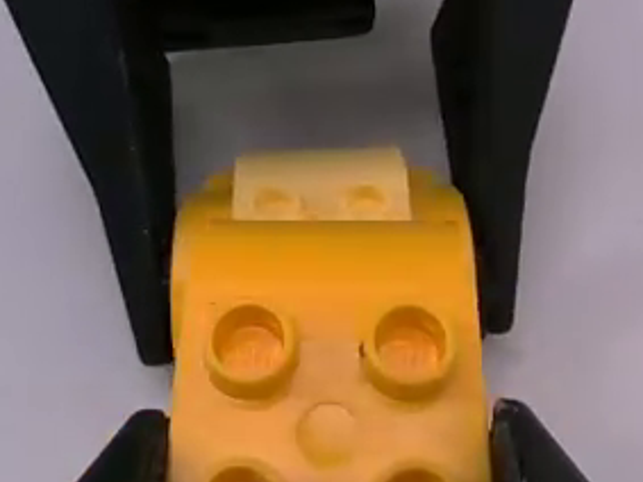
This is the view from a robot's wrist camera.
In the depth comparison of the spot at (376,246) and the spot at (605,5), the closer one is the spot at (376,246).
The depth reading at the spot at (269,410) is 4 inches.
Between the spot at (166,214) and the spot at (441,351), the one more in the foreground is the spot at (441,351).
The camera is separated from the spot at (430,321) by 4 inches.
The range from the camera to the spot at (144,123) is 6 inches.
